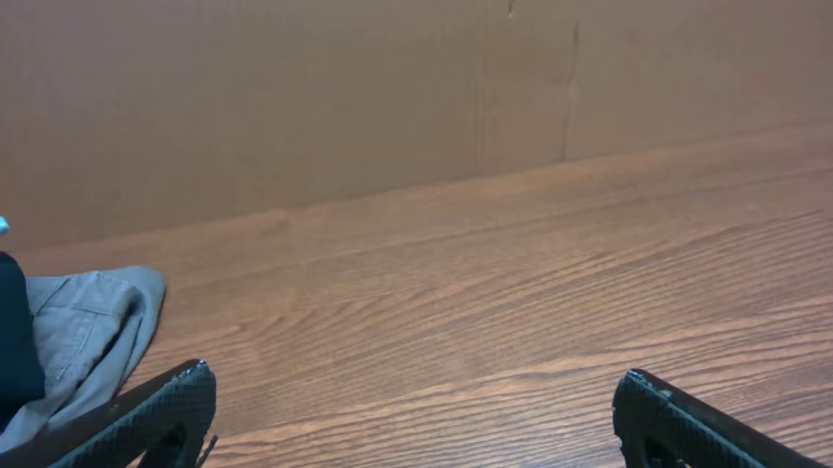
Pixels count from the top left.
The fingertips lie closer to one of the plain black soft fabric garment located at <21, 371> and the grey garment located at <94, 307>: the plain black soft fabric garment.
